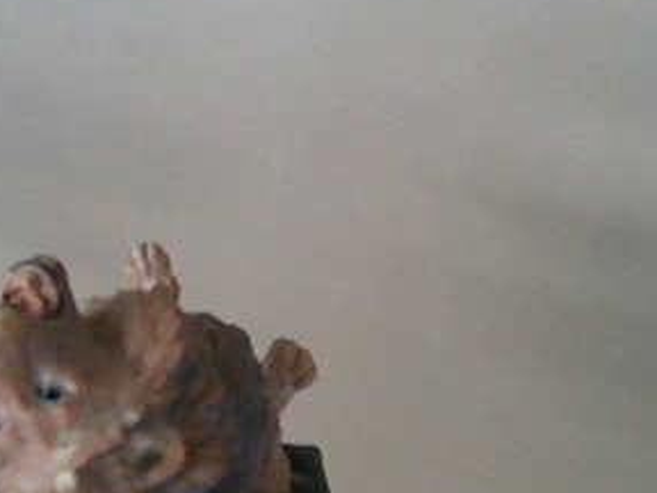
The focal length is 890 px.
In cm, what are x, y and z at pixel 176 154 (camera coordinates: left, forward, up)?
(6.2, 35.4, 3.8)

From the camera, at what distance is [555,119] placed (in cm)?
32.5

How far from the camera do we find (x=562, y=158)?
0.33 metres

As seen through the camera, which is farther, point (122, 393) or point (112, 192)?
point (112, 192)

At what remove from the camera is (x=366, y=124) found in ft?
1.11

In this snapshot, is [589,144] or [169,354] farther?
[589,144]

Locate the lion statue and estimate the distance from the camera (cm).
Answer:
[119, 453], 9.3 cm

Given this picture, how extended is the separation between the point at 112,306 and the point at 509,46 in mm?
250

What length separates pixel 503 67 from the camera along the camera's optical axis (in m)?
0.32

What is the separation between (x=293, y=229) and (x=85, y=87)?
0.338ft

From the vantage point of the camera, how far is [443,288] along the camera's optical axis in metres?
0.35

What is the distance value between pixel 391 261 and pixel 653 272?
0.10m

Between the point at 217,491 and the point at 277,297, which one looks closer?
the point at 217,491

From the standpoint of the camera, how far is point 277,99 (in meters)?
0.34

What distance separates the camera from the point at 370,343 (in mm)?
363

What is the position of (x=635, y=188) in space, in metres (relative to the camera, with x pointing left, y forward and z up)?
(-0.109, 0.327, 0.021)

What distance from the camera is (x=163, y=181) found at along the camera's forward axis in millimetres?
359
